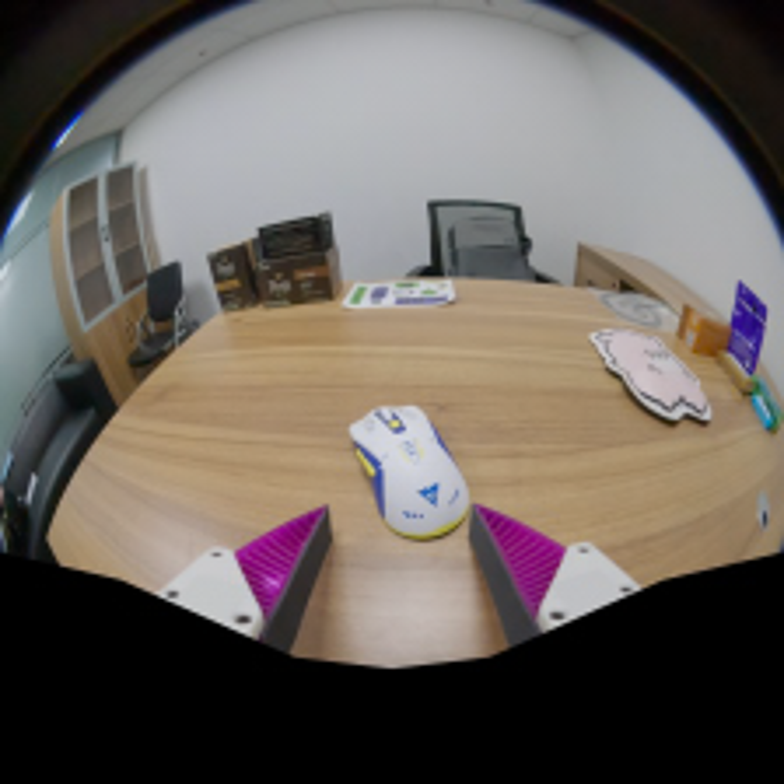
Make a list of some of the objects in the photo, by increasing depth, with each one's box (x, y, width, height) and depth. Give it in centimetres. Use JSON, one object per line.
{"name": "white computer mouse", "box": [350, 406, 119, 133], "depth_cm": 19.1}
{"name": "brown cardboard box", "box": [256, 245, 87, 63], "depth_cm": 52.8}
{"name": "brown cardboard box", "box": [206, 242, 53, 70], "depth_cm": 54.4}
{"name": "white paper sheet", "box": [343, 280, 112, 28], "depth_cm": 55.5}
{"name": "wooden cabinet", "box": [574, 245, 147, 73], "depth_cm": 97.6}
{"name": "black chair", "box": [410, 200, 146, 84], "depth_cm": 106.6}
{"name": "black chair", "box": [130, 262, 70, 106], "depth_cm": 172.2}

